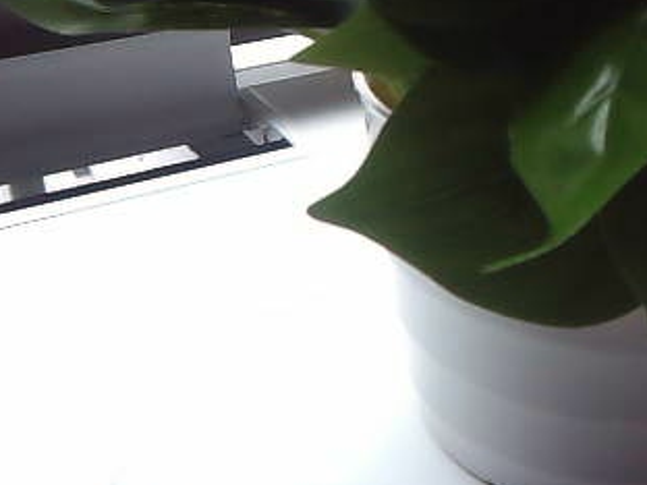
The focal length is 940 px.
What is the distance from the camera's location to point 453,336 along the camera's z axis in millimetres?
298

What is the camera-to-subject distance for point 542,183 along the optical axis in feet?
0.495

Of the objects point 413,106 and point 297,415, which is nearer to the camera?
point 413,106

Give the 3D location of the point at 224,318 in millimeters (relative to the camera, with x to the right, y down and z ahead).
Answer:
(-44, 34, 422)

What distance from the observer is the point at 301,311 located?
0.425 meters

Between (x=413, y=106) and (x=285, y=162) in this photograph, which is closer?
(x=413, y=106)

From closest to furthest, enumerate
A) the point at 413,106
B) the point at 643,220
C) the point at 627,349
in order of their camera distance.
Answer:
1. the point at 643,220
2. the point at 413,106
3. the point at 627,349

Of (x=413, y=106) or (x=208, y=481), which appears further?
(x=208, y=481)

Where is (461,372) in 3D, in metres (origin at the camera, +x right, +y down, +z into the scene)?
(0.044, 0.041, 0.304)

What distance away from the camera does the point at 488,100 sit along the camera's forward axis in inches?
7.09

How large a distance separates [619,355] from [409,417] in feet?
0.360

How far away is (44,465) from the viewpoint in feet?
1.135

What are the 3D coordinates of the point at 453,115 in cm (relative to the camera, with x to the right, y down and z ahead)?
(2.5, -2.5, 18.2)

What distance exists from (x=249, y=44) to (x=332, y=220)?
0.509 metres

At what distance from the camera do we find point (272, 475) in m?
0.338

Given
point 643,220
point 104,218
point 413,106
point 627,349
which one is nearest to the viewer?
point 643,220

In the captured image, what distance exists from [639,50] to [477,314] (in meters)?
0.143

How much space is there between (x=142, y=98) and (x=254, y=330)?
24.1 centimetres

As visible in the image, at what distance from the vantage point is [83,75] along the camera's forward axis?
22.62 inches

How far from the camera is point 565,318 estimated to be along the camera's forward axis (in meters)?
0.182

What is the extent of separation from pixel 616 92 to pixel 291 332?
277 mm

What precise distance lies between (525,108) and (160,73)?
45.8 cm

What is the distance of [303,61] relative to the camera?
17.5 centimetres
